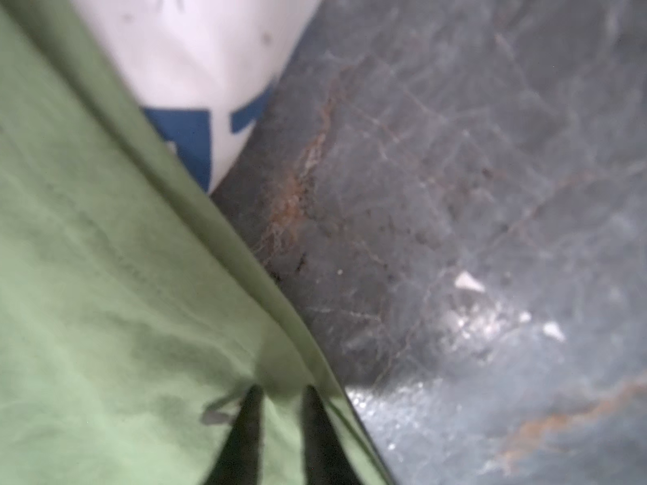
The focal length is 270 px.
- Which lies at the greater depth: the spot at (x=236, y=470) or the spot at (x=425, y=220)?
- The spot at (x=425, y=220)
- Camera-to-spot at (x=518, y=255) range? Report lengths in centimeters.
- 8.1 centimeters
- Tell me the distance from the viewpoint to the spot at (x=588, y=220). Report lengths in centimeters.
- 7.7 centimeters
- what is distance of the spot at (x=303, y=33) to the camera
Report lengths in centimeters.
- 7.3 centimeters
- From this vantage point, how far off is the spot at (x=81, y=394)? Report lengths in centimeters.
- 7.9 centimeters
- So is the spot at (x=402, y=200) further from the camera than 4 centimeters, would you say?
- Yes
